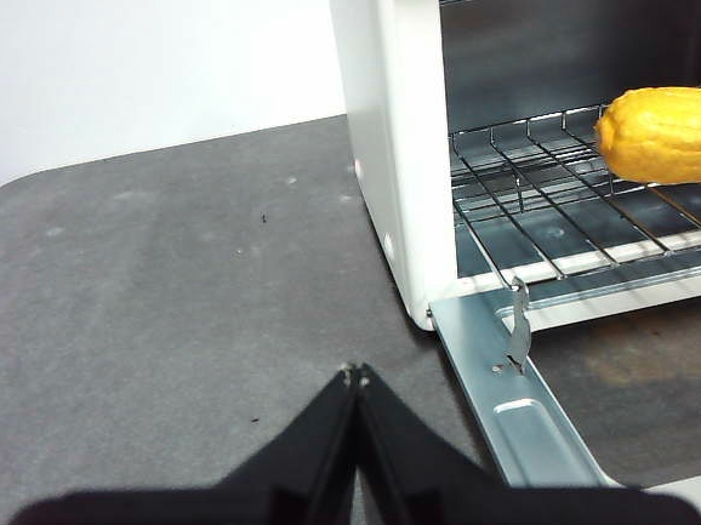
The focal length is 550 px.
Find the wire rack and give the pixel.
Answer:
(564,186)

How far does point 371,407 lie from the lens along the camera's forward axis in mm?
104

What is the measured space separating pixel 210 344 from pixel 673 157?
27.2 centimetres

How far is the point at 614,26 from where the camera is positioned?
0.43 metres

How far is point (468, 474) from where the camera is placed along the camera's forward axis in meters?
0.08

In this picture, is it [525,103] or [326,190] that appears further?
[326,190]

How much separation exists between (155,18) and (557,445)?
637 mm

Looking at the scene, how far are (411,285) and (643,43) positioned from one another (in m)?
0.32

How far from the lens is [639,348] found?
11.25 inches

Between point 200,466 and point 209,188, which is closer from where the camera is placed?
point 200,466

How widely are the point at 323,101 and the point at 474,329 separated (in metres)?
0.52

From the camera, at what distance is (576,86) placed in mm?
451

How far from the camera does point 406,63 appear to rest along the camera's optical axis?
0.22 m

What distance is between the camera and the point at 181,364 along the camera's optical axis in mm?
333

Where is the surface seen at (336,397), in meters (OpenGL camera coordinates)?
(-0.003, -0.027, -0.109)

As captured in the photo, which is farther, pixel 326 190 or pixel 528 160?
pixel 326 190

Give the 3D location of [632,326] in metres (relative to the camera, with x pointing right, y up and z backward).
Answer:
(0.154, -0.035, -0.300)

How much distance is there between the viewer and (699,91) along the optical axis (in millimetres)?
258
